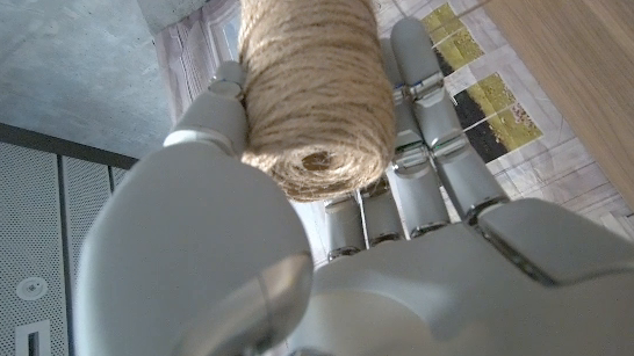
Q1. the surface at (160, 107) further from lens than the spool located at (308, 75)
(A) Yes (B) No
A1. A

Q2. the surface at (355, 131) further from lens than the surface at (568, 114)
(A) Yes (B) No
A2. B

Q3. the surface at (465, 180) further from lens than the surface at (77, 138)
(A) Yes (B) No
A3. B

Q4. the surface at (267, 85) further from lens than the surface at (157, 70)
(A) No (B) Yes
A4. A

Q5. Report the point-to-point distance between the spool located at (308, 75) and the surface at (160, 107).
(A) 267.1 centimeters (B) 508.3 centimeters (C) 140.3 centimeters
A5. C

